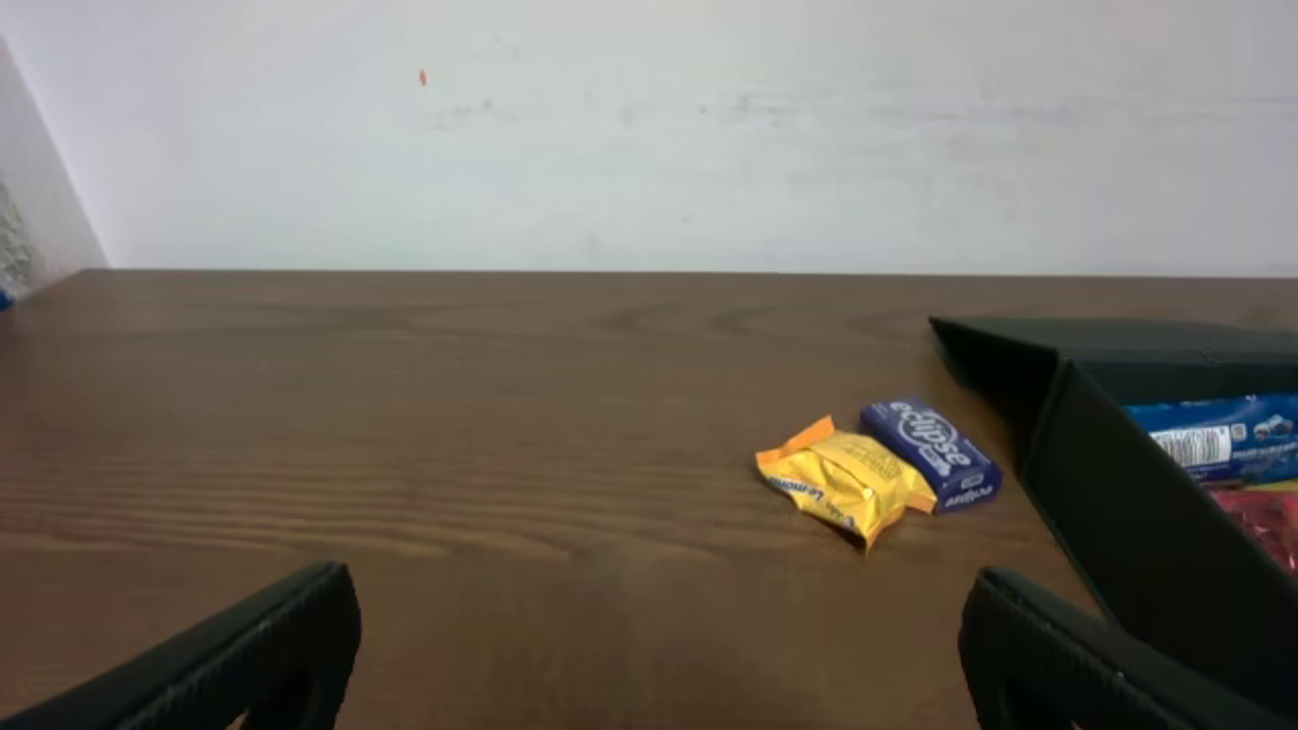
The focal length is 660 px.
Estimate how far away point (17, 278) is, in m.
0.577
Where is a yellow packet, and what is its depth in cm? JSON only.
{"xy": [836, 469], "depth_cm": 33.5}
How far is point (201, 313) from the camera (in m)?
0.542
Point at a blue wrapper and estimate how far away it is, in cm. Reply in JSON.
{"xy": [907, 426], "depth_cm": 36.8}
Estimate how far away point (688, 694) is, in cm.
25.9
